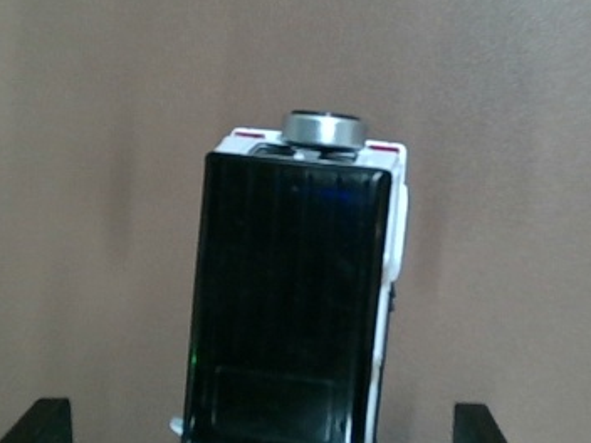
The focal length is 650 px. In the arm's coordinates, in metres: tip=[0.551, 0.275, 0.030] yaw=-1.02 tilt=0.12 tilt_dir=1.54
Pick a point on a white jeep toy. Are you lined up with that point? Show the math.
White jeep toy: at (286, 346)
Spot straight below the gripper: (268, 416)
Gap right in the picture ≈ 0.008 m
Gap up in the picture ≈ 0.027 m
Picture right, in the arm's axes = (cos(yaw), sin(yaw)) = (cos(-1.02), sin(-1.02)) = (0.523, -0.852)
Picture up, in the arm's axes = (-sin(yaw), cos(yaw)) = (0.852, 0.523)
Move = gap right × picture right + gap up × picture up = 0.008 × (0.523, -0.852) + 0.027 × (0.852, 0.523) = (0.027, 0.007) m
Target = tip + move = (0.551, 0.275) + (0.027, 0.007) = (0.578, 0.282) m
Length of the move = √(0.027² + 0.007²) = 0.028 m
Lined up (within 0.02 m)? 0.028 ≥ 0.02, so no
